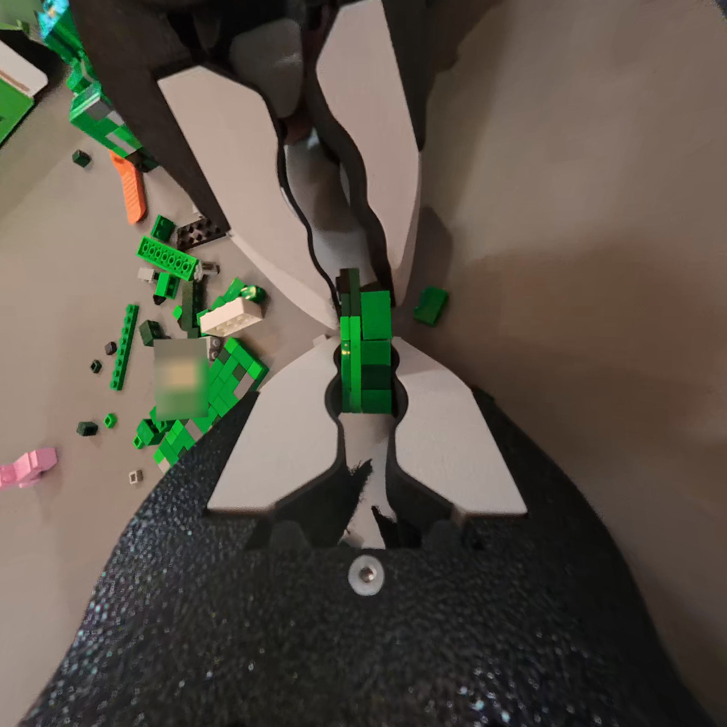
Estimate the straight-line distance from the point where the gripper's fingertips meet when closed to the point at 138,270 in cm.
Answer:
20.4

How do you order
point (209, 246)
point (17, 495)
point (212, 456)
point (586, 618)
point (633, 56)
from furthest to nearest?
point (17, 495), point (209, 246), point (633, 56), point (212, 456), point (586, 618)

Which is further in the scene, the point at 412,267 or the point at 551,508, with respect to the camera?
the point at 412,267

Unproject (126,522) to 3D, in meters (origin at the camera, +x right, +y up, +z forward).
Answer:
(-0.163, -0.109, 0.210)

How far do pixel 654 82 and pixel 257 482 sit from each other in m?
0.202

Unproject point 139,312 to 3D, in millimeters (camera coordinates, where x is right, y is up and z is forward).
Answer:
(-167, 38, 228)

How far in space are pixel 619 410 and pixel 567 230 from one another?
75 mm

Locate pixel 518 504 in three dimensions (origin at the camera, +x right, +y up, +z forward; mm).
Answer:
(33, -30, 64)

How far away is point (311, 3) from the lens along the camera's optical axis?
87 mm

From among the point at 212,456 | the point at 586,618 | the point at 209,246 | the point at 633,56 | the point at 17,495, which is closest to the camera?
the point at 586,618

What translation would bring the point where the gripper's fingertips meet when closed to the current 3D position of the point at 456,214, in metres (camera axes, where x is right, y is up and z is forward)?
(0.044, 0.062, 0.001)

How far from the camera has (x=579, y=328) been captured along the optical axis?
0.399 ft

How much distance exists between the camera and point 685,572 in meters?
0.102

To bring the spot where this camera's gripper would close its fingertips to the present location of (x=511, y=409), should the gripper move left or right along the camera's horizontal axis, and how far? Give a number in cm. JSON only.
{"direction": "right", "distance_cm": 6.2}

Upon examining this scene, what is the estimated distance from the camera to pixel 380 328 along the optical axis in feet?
0.331

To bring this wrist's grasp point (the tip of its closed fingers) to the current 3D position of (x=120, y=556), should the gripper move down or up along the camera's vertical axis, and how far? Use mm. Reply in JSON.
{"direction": "down", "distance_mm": 44}

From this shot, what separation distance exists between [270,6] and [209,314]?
0.434 ft

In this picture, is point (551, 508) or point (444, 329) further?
point (444, 329)

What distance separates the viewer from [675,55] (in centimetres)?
11.9

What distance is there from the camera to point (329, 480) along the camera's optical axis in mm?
70

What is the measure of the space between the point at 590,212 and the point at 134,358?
28.5 cm

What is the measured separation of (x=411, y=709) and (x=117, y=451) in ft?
0.854

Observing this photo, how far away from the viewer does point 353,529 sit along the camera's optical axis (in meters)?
0.149

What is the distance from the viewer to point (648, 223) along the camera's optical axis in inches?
4.59

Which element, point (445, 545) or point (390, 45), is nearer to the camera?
point (445, 545)

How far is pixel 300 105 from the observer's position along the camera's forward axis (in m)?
0.124

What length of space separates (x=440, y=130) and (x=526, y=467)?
162mm
